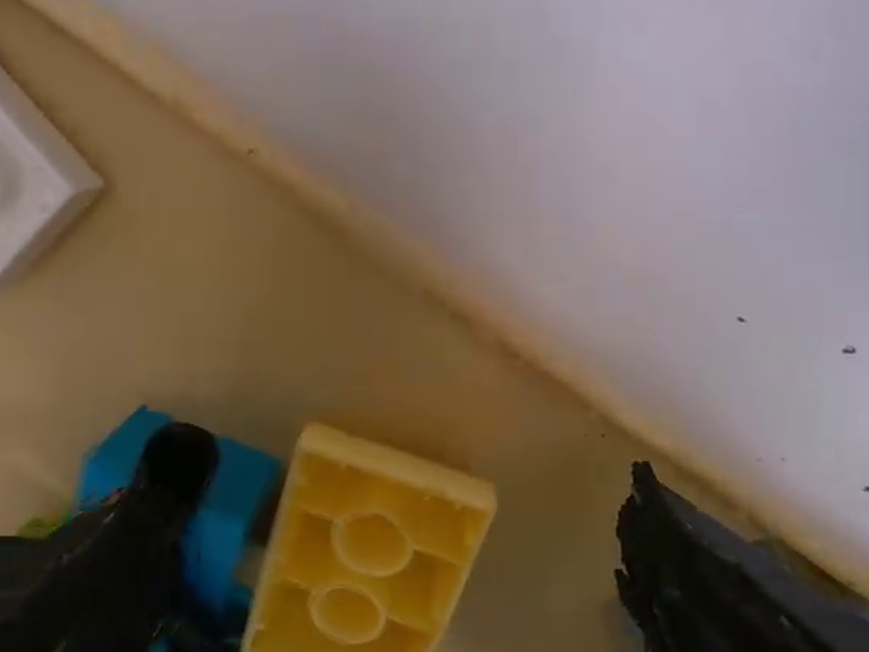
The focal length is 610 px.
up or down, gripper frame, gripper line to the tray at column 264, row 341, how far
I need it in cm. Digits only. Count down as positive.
-1.3

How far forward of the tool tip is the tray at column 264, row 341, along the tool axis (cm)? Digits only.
3.0

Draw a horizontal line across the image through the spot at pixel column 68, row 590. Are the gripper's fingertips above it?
yes

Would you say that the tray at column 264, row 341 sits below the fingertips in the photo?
no

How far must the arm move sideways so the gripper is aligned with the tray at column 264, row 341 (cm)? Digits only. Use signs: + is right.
-2.3

